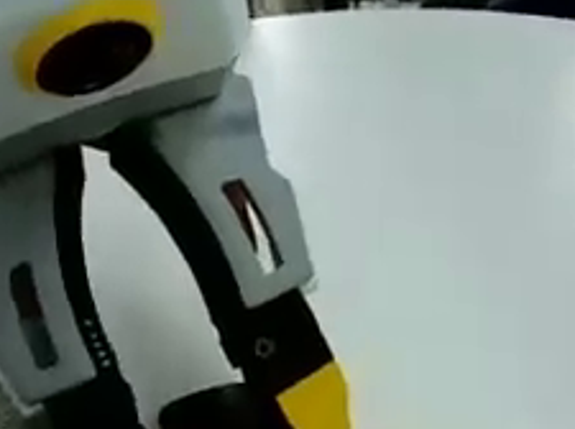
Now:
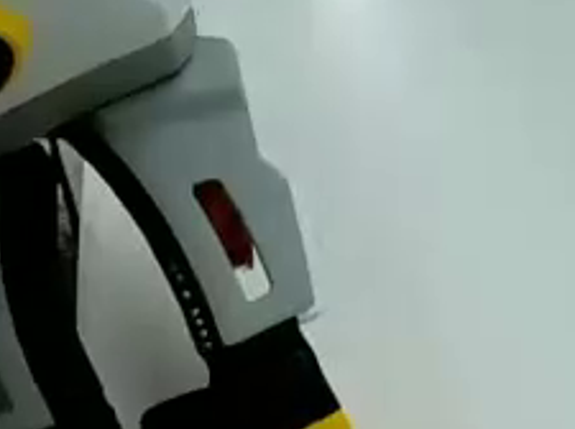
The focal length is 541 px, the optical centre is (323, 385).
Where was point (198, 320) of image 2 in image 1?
[217, 294]
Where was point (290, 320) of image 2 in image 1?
[295, 290]
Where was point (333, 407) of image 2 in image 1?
[332, 359]
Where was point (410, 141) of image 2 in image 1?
[353, 208]
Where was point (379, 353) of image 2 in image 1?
[345, 361]
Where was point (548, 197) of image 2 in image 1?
[471, 244]
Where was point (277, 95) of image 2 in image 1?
hidden
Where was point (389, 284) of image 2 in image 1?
[347, 311]
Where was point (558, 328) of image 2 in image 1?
[490, 335]
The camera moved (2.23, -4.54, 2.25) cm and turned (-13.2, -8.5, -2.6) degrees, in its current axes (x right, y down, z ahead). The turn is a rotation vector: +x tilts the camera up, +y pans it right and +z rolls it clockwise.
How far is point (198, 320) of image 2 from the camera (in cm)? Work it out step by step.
In image 1: (217, 294)
Lens distortion: small
With the camera's turn undone = (217, 294) rotated by (13.2, 8.5, 2.6) degrees = (302, 158)
Parallax in y = 158 - 320 = -162 px
Pixels from centre = 158 - 385 = -227 px
Depth = (focal length · move down - pixels from centre · move ahead) / parallax = (541 · (-4.54) - (-227) · 2.25) / (-162) = (-2456.14 - (-510.75)) / (-162) = -1945.39 / (-162) = 12.0 cm
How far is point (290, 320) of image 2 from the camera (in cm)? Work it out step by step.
In image 1: (295, 290)
Lens distortion: small
With the camera's turn undone = (295, 290) rotated by (13.2, 8.5, 2.6) degrees = (384, 153)
Parallax in y = 153 - 320 = -167 px
Pixels from centre = 153 - 385 = -232 px
Depth = (focal length · move down - pixels from centre · move ahead) / parallax = (541 · (-4.54) - (-232) · 2.25) / (-167) = (-2456.14 - (-522)) / (-167) = -1934.14 / (-167) = 11.6 cm
